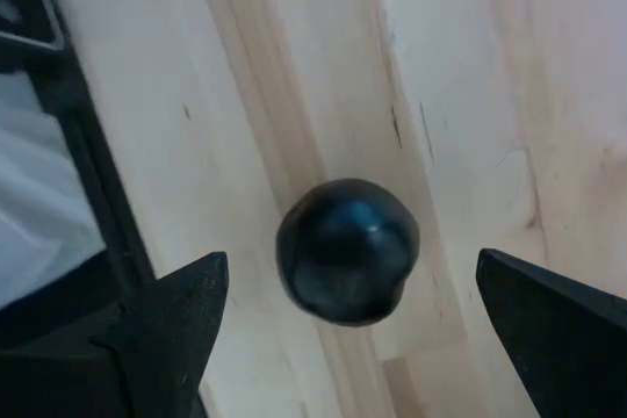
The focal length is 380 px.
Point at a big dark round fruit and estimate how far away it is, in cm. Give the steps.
Location: (347, 236)
Edge pixels: (282, 224), (407, 275)
Size in the image = sqrt((407 - 282)^2 + (275 - 224)^2) = 135 px
Physical size ≈ 5.1 cm
Distance = focal length * physical size / size in the image = 380 * 5.1 / 135 = 14.4 cm
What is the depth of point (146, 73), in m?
0.172
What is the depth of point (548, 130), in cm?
16.2
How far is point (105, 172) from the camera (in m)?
0.181
